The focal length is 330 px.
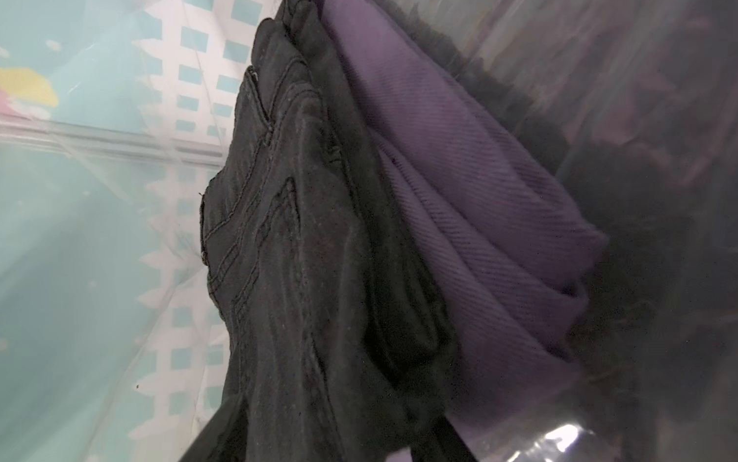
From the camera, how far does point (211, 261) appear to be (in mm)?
250

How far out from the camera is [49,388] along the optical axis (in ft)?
1.29

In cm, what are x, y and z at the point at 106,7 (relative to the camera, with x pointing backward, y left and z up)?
(-32.2, 28.4, 22.5)

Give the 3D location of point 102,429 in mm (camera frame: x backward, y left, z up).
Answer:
(-415, 374, -260)

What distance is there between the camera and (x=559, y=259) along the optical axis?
0.298 ft

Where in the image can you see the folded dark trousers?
(312, 254)

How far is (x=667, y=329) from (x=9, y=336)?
0.64 m

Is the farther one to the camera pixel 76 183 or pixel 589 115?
pixel 76 183

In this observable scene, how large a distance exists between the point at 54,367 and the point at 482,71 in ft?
1.96

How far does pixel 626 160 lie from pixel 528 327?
49 mm

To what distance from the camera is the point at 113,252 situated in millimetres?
477

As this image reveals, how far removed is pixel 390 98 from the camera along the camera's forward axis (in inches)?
5.51

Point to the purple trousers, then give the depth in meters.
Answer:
(450,176), 0.114 meters

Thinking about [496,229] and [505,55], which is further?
[505,55]

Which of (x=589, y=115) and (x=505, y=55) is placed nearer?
(x=589, y=115)

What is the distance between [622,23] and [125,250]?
0.61 meters

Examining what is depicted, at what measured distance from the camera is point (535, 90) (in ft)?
0.39

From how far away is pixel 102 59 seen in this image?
377mm

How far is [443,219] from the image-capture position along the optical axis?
10.5cm
